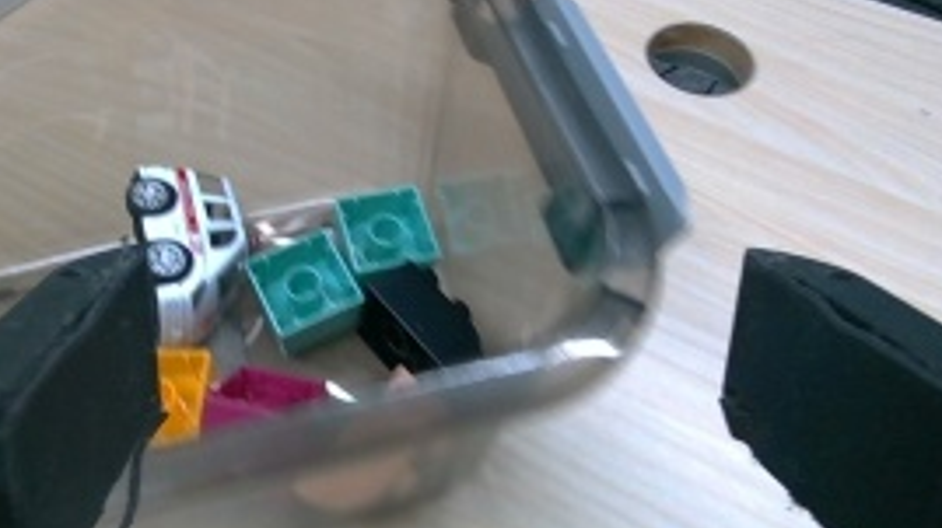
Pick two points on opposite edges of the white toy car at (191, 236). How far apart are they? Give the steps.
Physical size ≈ 5.9 cm
Opposite edges: (175, 168), (213, 325)
Apparent size = √((213 − 175)² + (325 − 168)²) = 162 px
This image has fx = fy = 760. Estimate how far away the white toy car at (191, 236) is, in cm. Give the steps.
Distance = focal length × physical size / apparent size = 760 × 5.9 / 162 = 27.7 cm
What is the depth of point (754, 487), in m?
0.248
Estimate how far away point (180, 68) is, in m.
0.261
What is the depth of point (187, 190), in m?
0.271
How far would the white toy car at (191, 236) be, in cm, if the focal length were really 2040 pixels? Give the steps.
Distance = focal length × physical size / apparent size = 2040 × 5.9 / 162 = 74.3 cm
